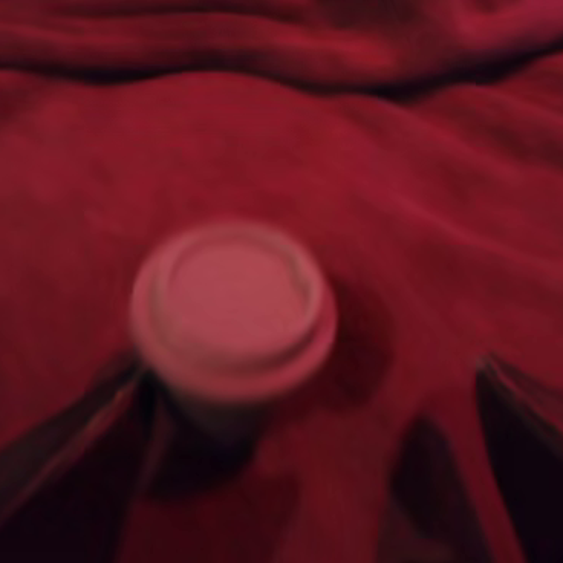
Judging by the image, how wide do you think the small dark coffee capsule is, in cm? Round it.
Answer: For the small dark coffee capsule, the width is 3 cm.
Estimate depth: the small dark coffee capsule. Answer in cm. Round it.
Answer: The depth at the small dark coffee capsule is 11 cm.
